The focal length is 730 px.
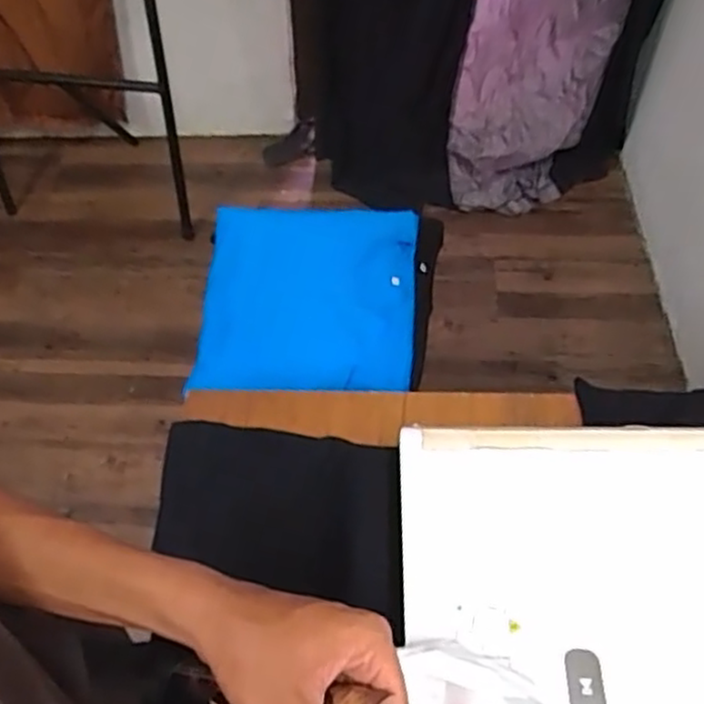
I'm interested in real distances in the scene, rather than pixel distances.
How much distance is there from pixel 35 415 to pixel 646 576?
1.465m

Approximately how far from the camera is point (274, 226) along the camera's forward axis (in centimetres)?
123.8

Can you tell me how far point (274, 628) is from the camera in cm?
36.1

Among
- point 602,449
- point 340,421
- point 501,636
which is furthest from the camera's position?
point 340,421

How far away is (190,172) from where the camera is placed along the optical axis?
2.032 m

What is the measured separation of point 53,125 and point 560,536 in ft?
6.204

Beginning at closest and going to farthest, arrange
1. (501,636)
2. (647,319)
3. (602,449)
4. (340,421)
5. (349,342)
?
(501,636) → (602,449) → (340,421) → (349,342) → (647,319)

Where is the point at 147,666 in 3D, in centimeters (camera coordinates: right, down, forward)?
(-14.5, 22.0, 49.7)

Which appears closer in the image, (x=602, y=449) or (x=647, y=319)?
(x=602, y=449)

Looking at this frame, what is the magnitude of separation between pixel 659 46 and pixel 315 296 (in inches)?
50.79

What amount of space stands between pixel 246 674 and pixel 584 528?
323 mm

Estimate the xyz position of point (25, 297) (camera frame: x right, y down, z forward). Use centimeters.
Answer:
(-88.0, -14.5, 186.9)

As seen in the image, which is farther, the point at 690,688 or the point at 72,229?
the point at 72,229

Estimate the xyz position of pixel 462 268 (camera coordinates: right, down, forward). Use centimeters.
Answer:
(27.9, -22.0, 196.5)

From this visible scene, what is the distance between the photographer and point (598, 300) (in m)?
1.892

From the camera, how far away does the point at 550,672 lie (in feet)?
1.699

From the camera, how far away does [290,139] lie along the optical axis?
2151 millimetres

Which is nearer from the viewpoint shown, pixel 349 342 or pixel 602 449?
pixel 602 449

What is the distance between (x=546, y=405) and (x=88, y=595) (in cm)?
57.0

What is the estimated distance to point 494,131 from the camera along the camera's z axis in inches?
79.61

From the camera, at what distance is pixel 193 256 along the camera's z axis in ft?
6.417

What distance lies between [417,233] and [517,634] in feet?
2.660

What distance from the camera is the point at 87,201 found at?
2067mm
